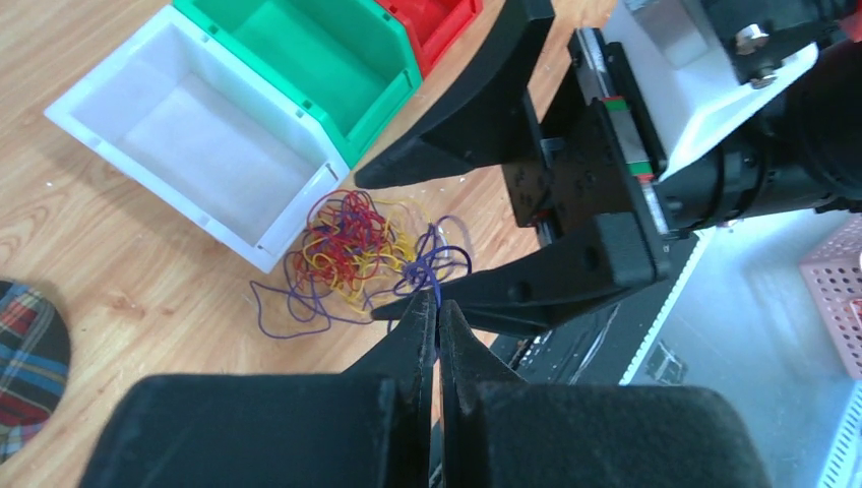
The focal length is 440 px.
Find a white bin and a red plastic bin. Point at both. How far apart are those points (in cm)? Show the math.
White bin: at (178, 114), depth: about 39.3 cm
Red plastic bin: at (438, 31), depth: about 44.1 cm
Difference in the image plane: about 25.5 cm
Depth difference = 44.1 - 39.3 = 4.8 cm
Distance = sqrt(difference in the image plane^2 + depth difference^2) = sqrt(25.5^2 + 4.8^2) = 25.9 cm
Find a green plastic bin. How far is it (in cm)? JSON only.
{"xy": [327, 48], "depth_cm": 44.6}
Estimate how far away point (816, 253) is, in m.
0.620
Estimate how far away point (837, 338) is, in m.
0.626
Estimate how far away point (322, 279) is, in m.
0.409
